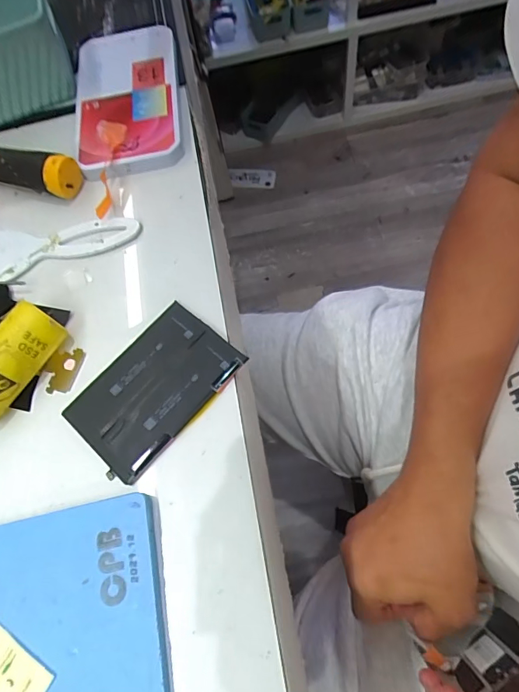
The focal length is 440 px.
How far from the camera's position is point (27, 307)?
281 millimetres

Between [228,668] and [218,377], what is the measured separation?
153mm

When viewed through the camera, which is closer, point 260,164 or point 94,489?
point 94,489

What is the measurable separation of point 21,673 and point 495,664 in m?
0.27

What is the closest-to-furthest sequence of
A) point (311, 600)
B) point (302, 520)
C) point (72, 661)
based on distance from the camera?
point (72, 661), point (311, 600), point (302, 520)

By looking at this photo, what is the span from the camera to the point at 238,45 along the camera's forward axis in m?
1.56

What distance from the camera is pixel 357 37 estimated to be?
132.1 centimetres

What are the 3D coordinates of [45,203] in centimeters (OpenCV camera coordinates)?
(-18.1, -12.0, 37.0)

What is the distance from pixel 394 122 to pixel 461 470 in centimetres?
145.6

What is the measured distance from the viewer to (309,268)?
1.22 m

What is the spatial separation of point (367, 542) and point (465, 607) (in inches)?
2.74

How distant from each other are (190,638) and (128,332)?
18.5cm

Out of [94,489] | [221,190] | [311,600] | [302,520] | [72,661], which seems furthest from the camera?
[221,190]

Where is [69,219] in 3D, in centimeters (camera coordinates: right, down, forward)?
(-15.9, -10.5, 36.3)

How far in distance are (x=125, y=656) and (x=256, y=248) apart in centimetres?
117.0

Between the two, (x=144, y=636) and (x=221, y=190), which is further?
(x=221, y=190)

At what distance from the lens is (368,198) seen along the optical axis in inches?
51.83

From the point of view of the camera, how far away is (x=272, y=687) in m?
0.21

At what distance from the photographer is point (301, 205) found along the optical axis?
4.437 feet

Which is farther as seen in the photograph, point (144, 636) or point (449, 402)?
point (449, 402)

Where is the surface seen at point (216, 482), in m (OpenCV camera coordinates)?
(-0.025, 0.079, 0.253)

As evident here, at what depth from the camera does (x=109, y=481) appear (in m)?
0.26

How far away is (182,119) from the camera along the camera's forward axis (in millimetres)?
373
